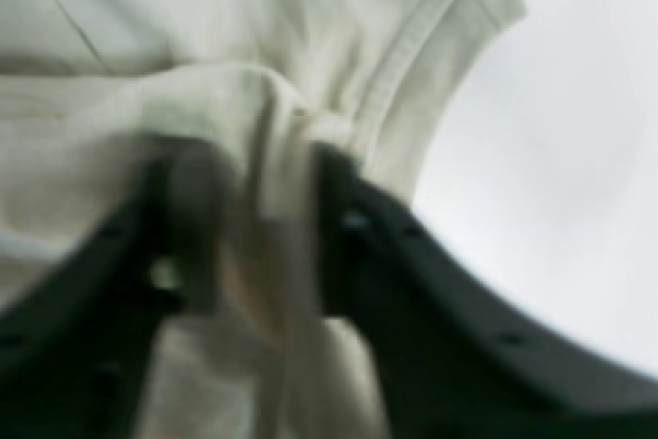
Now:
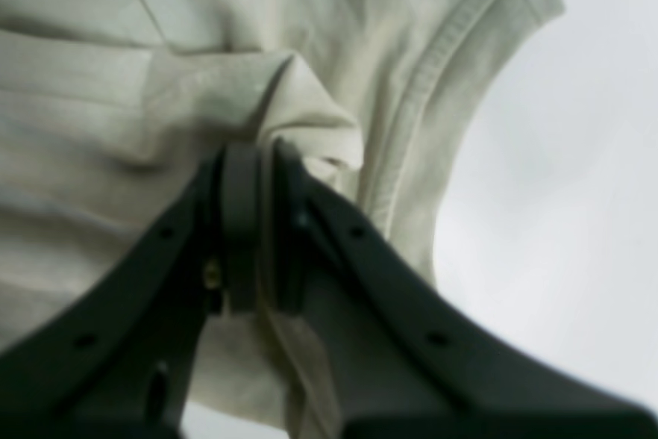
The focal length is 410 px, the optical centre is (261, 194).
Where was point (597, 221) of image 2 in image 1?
[590, 234]
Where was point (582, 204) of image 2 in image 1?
[572, 217]
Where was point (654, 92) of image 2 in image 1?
[646, 91]
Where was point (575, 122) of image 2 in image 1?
[558, 129]
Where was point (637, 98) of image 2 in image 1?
[627, 98]
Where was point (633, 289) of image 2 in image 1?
[637, 306]
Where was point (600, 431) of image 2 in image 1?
on the gripper
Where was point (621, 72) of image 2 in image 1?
[606, 71]
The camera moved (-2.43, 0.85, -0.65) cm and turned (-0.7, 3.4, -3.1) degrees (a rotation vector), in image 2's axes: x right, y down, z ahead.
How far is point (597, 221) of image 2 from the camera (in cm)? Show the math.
Same point in image 1: (590, 234)
Lens distortion: small
With the camera's turn undone = (590, 234) rotated by (0.7, -3.4, 3.1) degrees = (549, 244)
Disparity in x = 549 - 597 = -48 px
Pixels from centre = 549 - 261 = 288 px
Depth = (focal length · move right - pixels from centre · move ahead) / disparity = (410 · (-2.43) - 288 · (-0.65)) / (-48) = (-996.3 - (-187.2)) / (-48) = -809.1 / (-48) = 16.9 cm
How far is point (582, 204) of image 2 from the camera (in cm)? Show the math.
Same point in image 1: (572, 217)
Lens distortion: small
With the camera's turn undone = (572, 217) rotated by (0.7, -3.4, 3.1) degrees = (534, 227)
Disparity in x = 534 - 582 = -48 px
Pixels from centre = 534 - 261 = 273 px
Depth = (focal length · move right - pixels from centre · move ahead) / disparity = (410 · (-2.43) - 273 · (-0.65)) / (-48) = (-996.3 - (-177.45)) / (-48) = -818.85 / (-48) = 17.1 cm
